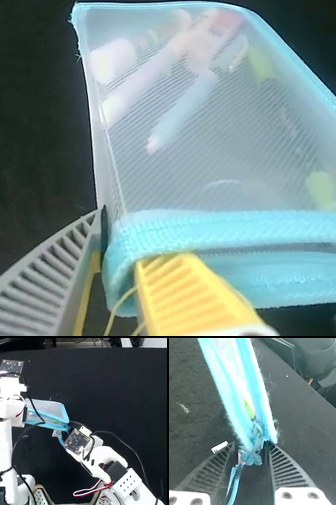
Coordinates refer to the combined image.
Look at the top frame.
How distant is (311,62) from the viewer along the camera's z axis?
322mm

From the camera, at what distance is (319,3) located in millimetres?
327

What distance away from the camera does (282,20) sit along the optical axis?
12.88 inches

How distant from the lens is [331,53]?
1.058 ft

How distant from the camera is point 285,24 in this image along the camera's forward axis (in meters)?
0.327
